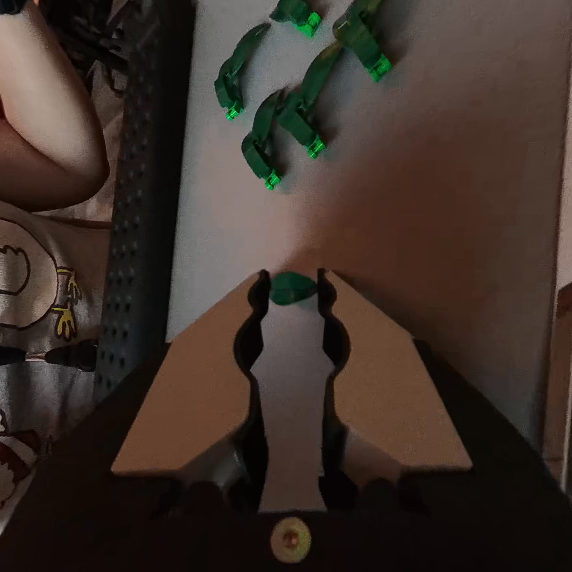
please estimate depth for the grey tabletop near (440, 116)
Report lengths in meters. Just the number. 0.12
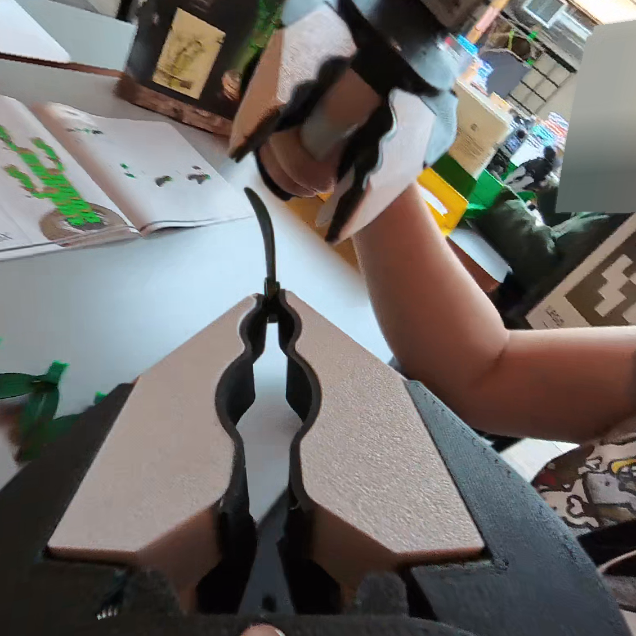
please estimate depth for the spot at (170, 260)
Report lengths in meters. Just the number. 0.39
